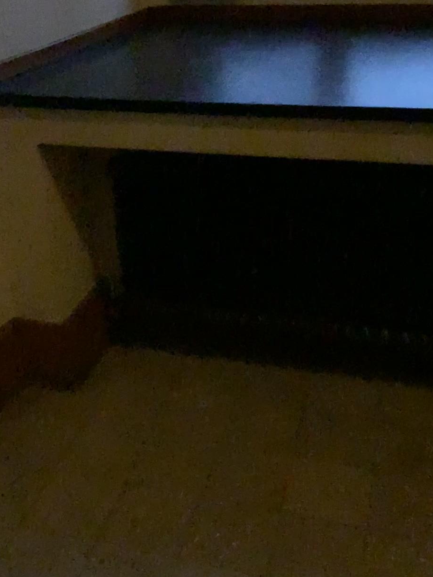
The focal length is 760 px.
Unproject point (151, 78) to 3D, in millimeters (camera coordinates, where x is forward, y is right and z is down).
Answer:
(2555, -220, -713)

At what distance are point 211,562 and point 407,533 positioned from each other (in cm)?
46

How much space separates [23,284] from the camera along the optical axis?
7.22ft

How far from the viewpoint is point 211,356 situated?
245 cm

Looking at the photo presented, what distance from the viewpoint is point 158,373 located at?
2381 mm

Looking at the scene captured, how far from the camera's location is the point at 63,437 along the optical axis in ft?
6.92

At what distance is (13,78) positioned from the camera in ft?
6.59

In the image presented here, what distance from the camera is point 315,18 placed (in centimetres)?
262

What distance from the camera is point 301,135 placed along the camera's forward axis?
1769 millimetres

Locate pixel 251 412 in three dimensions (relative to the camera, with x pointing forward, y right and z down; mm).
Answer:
(2200, 99, 357)

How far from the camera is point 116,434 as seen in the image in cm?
213

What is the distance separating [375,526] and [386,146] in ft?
2.89

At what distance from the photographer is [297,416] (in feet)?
7.15

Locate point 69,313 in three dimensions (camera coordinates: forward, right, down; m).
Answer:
(2.29, -0.44, 0.08)
